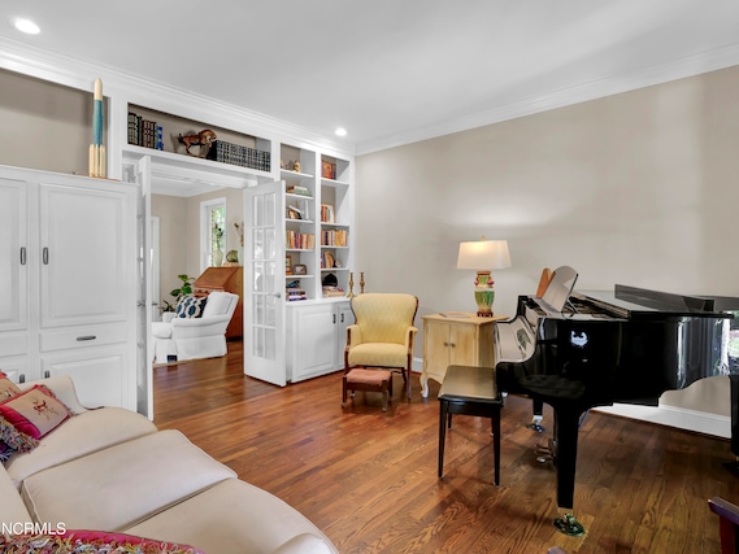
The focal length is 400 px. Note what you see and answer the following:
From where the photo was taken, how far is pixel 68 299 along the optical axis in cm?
253

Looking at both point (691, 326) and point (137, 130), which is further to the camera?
point (137, 130)

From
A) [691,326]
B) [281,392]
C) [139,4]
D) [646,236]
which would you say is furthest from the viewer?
[281,392]

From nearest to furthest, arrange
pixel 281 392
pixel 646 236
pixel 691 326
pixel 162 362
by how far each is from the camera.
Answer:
1. pixel 691 326
2. pixel 646 236
3. pixel 281 392
4. pixel 162 362

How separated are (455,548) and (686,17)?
3249mm

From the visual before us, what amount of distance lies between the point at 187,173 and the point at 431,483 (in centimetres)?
331

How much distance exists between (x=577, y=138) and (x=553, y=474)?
2.71m

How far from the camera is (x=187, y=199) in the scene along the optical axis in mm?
8123

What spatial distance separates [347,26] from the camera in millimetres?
2550

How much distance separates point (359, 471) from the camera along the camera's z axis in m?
2.38

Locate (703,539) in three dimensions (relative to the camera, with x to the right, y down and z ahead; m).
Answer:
(1.47, 1.16, 1.80)

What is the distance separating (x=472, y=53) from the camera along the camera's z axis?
288cm

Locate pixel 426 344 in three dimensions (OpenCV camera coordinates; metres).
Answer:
(0.54, 0.64, 3.82)

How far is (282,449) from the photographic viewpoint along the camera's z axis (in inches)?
105

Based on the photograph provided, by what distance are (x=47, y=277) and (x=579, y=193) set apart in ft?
13.1

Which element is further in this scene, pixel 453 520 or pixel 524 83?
pixel 524 83

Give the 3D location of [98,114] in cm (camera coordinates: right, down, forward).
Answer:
(-191, -114, 281)

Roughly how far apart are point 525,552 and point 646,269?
245cm

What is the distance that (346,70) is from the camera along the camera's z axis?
3133mm

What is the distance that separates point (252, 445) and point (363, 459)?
30.5 inches

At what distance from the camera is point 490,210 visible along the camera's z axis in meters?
4.03

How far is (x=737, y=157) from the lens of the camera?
9.37 ft

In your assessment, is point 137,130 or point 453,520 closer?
point 453,520
